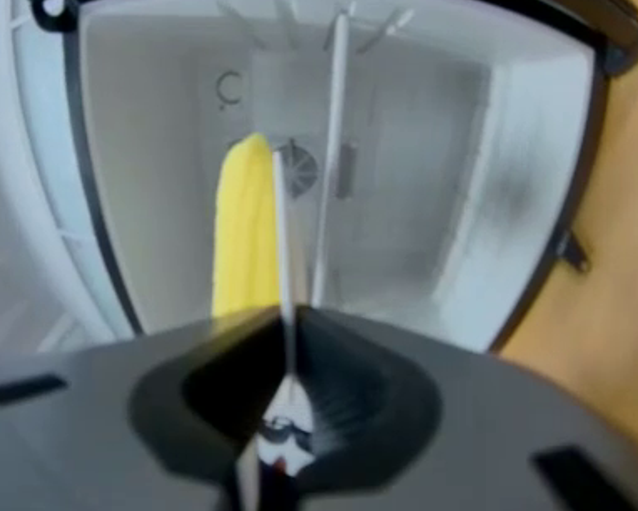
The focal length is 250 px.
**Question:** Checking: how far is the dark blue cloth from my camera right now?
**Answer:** Not in view.

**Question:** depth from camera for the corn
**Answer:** 13.0 centimeters.

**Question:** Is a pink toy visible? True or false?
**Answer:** False.

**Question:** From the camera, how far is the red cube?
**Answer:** Not in frame.

